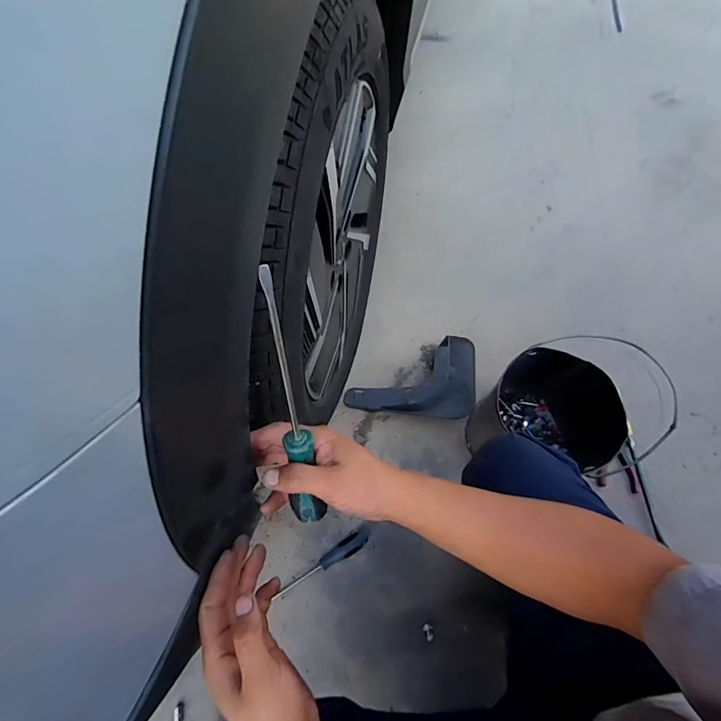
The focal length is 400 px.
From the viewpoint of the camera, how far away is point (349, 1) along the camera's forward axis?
407 millimetres

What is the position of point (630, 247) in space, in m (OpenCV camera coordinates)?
(0.839, -0.350, 1.244)

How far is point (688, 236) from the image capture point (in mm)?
1212

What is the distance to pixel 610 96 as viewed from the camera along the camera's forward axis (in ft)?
4.952

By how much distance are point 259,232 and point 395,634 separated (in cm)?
78.0

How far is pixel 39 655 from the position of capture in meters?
0.372

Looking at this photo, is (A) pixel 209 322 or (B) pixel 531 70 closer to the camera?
(A) pixel 209 322

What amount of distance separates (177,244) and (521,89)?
5.860 ft

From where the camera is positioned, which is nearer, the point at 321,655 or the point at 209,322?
the point at 209,322

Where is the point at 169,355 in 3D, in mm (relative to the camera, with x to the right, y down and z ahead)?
(-87, -2, 183)

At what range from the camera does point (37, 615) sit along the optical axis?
1.254 ft

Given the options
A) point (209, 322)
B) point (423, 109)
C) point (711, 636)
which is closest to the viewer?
point (209, 322)

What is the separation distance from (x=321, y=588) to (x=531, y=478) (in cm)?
50.1

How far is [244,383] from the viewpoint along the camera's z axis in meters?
0.273

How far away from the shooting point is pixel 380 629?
0.744 meters

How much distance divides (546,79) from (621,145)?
49.6cm

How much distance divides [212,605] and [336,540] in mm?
498

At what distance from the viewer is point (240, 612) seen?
0.309 meters

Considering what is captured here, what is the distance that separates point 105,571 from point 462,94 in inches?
67.85

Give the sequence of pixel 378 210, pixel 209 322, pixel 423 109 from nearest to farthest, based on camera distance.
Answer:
pixel 209 322
pixel 378 210
pixel 423 109

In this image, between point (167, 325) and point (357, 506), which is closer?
point (167, 325)

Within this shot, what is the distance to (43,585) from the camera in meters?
0.397

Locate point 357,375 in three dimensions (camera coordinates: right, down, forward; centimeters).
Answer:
(-0.8, 3.7, 96.2)
